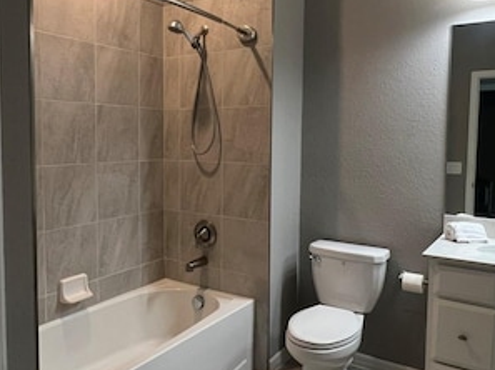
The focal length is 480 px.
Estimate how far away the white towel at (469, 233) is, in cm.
226.8
